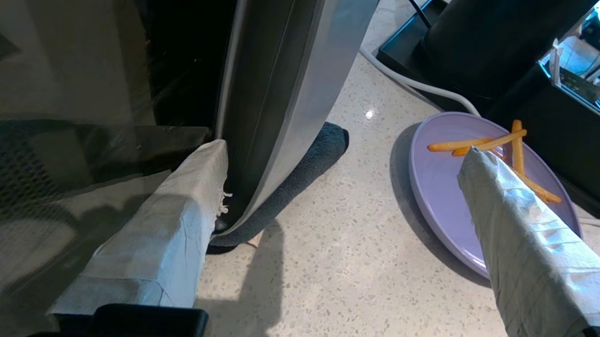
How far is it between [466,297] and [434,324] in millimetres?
42

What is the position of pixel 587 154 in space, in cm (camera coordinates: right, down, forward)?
(31.6, -1.6, 35.9)

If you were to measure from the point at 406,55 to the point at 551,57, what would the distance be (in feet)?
0.507

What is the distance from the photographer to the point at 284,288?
0.233m

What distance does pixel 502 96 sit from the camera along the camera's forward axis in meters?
0.403

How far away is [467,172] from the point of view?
12.4 cm

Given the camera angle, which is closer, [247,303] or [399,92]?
[247,303]

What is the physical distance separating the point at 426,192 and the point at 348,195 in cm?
7.6

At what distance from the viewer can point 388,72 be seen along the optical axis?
15.91 inches

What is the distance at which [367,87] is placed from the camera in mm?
388

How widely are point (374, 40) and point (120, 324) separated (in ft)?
1.474

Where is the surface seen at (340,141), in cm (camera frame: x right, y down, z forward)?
(3.6, -2.4, 30.1)

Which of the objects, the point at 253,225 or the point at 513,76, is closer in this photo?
the point at 253,225

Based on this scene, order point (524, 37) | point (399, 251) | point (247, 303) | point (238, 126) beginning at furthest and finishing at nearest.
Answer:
point (524, 37), point (399, 251), point (247, 303), point (238, 126)

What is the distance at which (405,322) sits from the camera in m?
0.242

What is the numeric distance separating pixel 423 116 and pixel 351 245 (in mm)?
199

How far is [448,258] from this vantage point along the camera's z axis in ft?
0.937

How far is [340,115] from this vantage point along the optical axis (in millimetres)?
347

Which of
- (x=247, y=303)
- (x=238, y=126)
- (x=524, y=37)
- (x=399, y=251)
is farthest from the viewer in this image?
(x=524, y=37)

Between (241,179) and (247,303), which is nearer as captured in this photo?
(241,179)

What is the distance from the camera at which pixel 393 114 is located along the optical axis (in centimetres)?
37.5

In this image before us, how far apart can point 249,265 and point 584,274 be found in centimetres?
19.5

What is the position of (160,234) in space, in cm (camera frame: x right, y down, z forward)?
(-3.4, 1.6, 8.3)
